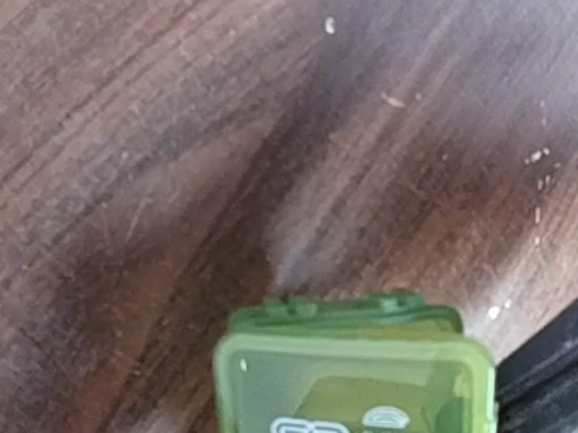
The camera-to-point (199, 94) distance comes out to 12.1 cm.
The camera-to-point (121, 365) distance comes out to 11.4 cm.
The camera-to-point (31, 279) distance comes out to 10.7 cm.
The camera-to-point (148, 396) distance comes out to 11.6 cm.
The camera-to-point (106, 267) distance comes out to 11.3 cm.
